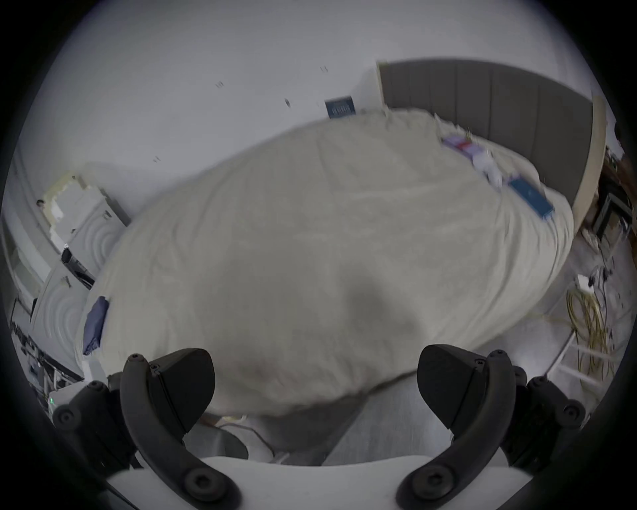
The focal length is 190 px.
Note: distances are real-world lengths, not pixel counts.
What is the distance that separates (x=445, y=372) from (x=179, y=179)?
155.6 cm

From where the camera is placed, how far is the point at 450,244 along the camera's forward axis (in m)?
0.241

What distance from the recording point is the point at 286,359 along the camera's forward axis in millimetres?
204

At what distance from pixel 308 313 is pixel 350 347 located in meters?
0.069

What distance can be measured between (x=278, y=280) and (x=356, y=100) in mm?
1243

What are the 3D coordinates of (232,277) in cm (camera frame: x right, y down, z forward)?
(-15.1, 3.8, 30.6)

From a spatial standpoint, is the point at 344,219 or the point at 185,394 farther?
the point at 344,219

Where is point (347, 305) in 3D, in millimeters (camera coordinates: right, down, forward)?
(36, 63, 231)

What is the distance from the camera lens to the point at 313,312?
236 mm

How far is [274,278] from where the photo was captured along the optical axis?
0.284m

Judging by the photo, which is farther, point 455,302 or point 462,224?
point 462,224

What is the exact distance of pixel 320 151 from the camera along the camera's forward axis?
1.810 ft

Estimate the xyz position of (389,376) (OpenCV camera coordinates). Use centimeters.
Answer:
(8.4, 14.4, 18.5)

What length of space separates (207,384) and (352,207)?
33.7 cm

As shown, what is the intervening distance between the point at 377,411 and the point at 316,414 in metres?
0.070

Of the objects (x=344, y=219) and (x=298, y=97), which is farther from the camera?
(x=298, y=97)

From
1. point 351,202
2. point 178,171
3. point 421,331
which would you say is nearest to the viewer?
point 421,331

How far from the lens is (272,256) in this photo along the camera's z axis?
1.029 ft

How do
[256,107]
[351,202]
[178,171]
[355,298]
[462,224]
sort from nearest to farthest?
[355,298], [462,224], [351,202], [256,107], [178,171]

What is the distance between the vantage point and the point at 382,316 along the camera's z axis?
21.2cm

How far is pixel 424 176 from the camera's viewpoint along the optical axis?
35.0 cm

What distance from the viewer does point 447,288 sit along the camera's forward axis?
8.12 inches

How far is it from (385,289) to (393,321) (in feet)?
0.145
